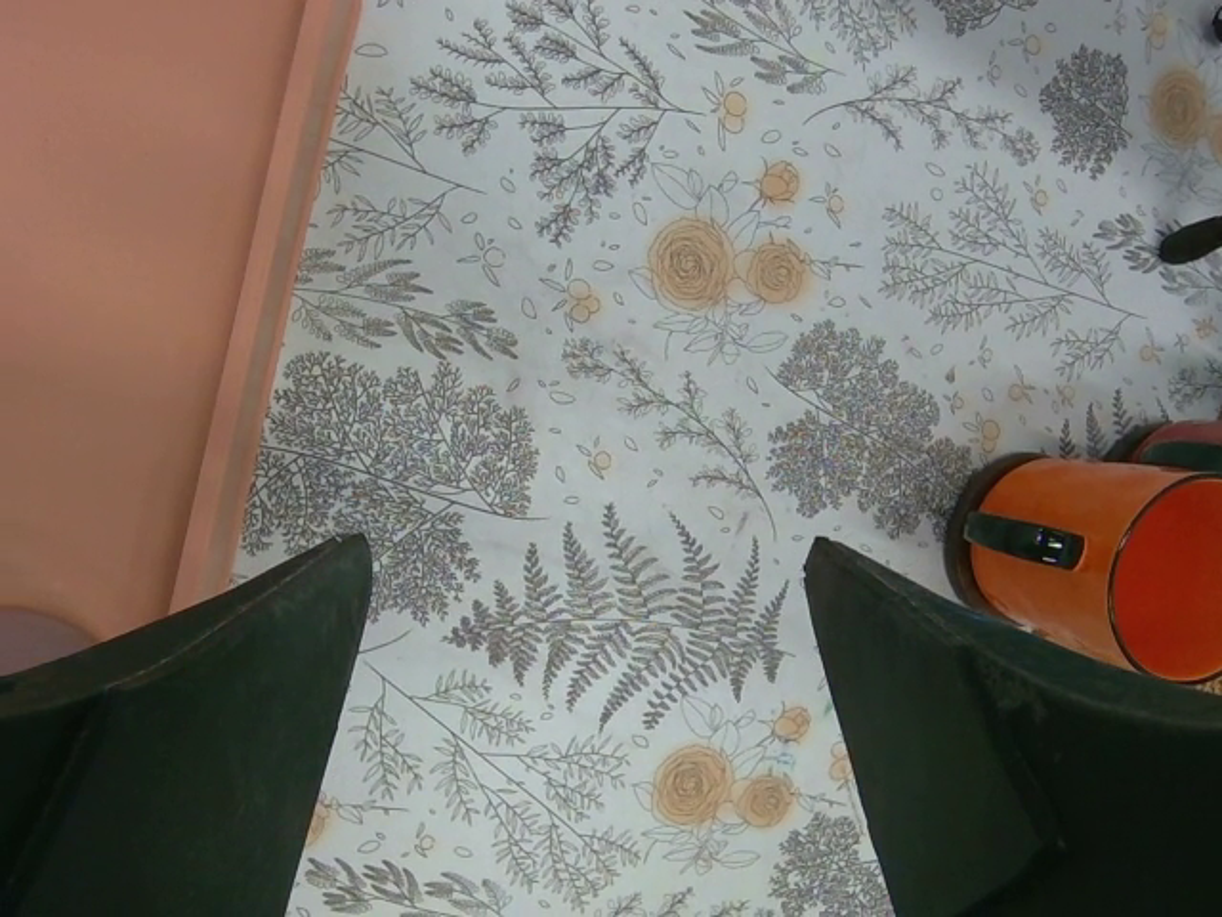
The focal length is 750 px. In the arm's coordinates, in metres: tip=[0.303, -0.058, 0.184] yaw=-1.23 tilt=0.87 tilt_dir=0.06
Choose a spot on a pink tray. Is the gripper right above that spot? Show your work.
Pink tray: at (167, 125)
Where the gripper would land: (471, 487)
Error right in the image ≈ -0.104 m
Error up in the image ≈ 0.127 m
Image right, in the arm's axes = (cos(yaw), sin(yaw)) = (cos(-1.23), sin(-1.23)) = (0.334, -0.942)
Image up, in the arm's axes = (-sin(yaw), cos(yaw)) = (0.942, 0.334)
Move = error right · image right + error up · image up = -0.104 · (0.334, -0.942) + 0.127 · (0.942, 0.334) = (0.085, 0.140) m
New position = tip + move = (0.303, -0.058) + (0.085, 0.140) = (0.388, 0.082) m
Distance to move = √(0.085² + 0.140²) = 0.164 m
Lined up (within 0.02 m)? 0.164 ≥ 0.02, so no
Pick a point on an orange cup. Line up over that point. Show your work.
Orange cup: at (1096, 554)
Where the gripper would land: (471, 487)
Error right in the image ≈ 0.230 m
Error up in the image ≈ -0.024 m
Image right, in the arm's axes = (cos(yaw), sin(yaw)) = (cos(-1.23), sin(-1.23)) = (0.334, -0.942)
Image up, in the arm's axes = (-sin(yaw), cos(yaw)) = (0.942, 0.334)
Move = error right · image right + error up · image up = 0.230 · (0.334, -0.942) + (-0.024) · (0.942, 0.334) = (0.054, -0.225) m
New position = tip + move = (0.303, -0.058) + (0.054, -0.225) = (0.357, -0.283) m
Distance to move = √(0.054² + (-0.225)²) = 0.231 m
Lined up before the move (within 0.02 m)? 0.231 ≥ 0.02, so no
